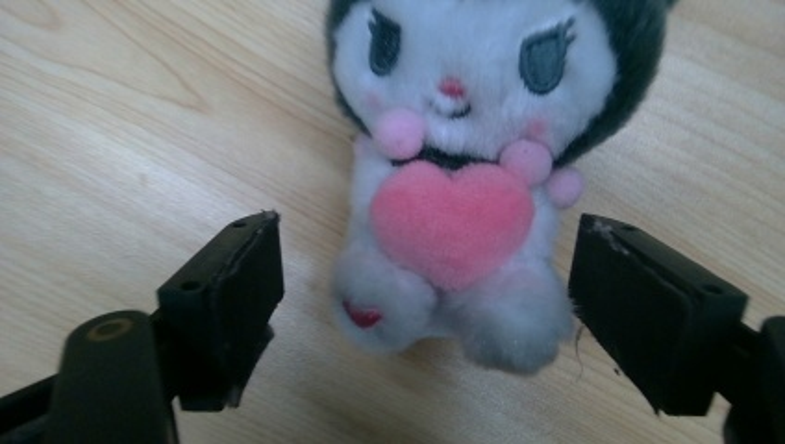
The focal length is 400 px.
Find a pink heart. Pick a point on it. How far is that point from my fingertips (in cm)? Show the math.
Where the fingertips would meet: at (423, 245), depth: about 11.2 cm
Pink heart: at (450, 217), depth: about 7.5 cm
Ahead = object depth - fingertip depth = 7.5 - 11.2 = -3.7 cm
Right of the fingertips: about 0.2 cm
Down from the fingertips: about -0.7 cm
Straight-line distance = sqrt(ahead^2 + right^2 + down^2) = sqrt((-3.7)^2 + 0.2^2 + (-0.7)^2) = 3.8 cm
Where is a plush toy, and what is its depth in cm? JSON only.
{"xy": [485, 86], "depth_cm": 7.4}
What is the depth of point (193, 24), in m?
0.119
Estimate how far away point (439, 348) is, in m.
0.129
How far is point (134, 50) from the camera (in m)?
0.120
